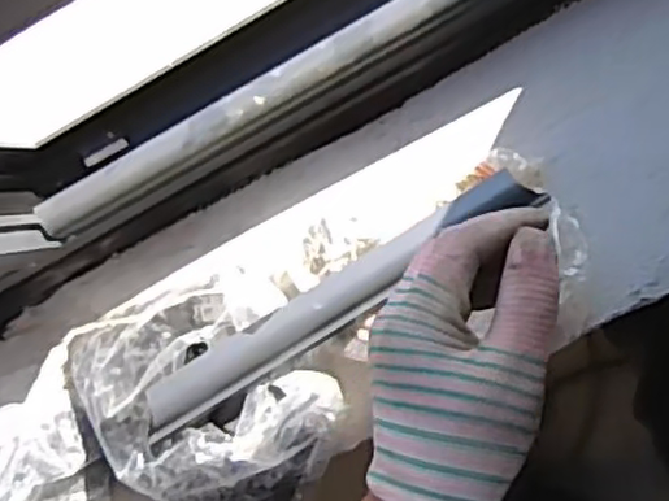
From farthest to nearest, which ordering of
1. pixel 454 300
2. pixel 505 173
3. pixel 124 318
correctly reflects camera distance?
pixel 124 318 → pixel 505 173 → pixel 454 300

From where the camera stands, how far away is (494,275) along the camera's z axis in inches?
15.43

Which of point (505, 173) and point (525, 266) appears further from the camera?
point (505, 173)

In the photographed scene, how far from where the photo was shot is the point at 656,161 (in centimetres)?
56.9

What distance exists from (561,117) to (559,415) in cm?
84.7

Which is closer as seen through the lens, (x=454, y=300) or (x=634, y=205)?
(x=454, y=300)

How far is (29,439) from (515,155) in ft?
1.29

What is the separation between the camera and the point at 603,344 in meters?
1.31

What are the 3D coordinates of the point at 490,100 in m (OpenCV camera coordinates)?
(0.107, -0.102, 0.596)

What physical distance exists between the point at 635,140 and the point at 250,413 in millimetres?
311

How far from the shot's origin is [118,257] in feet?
2.20

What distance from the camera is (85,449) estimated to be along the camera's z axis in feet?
2.12

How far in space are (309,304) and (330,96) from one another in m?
0.14

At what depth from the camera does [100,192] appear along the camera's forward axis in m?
0.61

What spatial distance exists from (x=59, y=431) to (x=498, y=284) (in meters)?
0.39

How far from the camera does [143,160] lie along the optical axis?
0.60 m

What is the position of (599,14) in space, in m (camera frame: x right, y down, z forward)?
(0.175, -0.155, 0.566)

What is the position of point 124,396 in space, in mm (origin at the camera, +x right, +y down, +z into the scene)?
(-135, 96, 602)

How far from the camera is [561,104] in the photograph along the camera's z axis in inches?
22.86

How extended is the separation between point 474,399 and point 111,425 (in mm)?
315

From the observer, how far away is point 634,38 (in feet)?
1.84

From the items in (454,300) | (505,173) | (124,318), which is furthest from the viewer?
(124,318)
